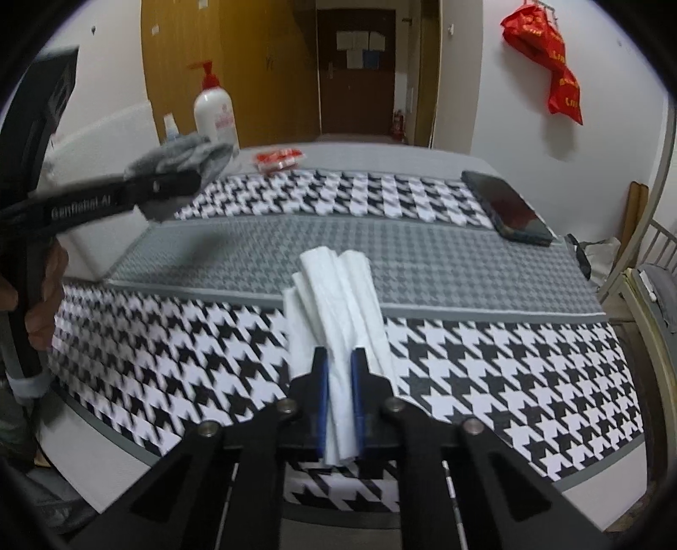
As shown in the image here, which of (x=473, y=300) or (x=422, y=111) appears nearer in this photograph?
(x=473, y=300)

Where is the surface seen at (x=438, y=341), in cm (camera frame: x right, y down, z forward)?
(6.2, 3.3, 15.1)

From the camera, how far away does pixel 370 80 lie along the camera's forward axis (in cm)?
267.9

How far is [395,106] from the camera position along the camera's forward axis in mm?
2914

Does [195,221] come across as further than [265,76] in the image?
No

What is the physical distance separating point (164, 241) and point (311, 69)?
3.451m

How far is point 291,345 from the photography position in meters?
0.148

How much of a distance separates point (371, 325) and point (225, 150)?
169mm

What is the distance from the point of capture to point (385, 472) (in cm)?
10.0

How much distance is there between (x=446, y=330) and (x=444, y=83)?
1.880 m

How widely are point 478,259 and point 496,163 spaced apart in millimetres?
1216

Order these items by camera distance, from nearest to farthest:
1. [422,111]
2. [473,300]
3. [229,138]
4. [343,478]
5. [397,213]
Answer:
1. [343,478]
2. [473,300]
3. [397,213]
4. [229,138]
5. [422,111]

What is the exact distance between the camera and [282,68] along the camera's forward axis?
63.19 inches

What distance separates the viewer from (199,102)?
25.9cm

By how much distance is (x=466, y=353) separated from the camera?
0.143 m

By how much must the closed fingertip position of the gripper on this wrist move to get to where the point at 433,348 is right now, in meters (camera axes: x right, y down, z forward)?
(0.056, 0.000, 0.018)

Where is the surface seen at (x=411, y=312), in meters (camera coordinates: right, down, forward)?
(0.048, 0.016, 0.167)

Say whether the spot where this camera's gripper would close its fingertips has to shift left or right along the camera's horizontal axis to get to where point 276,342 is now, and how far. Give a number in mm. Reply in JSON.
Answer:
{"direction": "left", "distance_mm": 39}

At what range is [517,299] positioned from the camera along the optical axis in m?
0.171

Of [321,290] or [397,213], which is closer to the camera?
[321,290]

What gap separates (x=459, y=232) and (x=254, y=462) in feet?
0.817

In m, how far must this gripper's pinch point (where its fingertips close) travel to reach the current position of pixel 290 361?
0.031

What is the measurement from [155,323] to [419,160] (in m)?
0.422

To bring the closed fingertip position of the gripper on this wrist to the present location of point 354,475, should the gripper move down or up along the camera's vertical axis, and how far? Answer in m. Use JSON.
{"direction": "down", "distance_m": 0.052}

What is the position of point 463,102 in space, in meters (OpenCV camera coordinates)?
(0.661, -0.991, 1.000)

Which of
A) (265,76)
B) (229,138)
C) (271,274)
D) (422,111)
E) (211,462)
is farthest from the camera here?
(422,111)

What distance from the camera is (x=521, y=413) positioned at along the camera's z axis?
11.1 cm
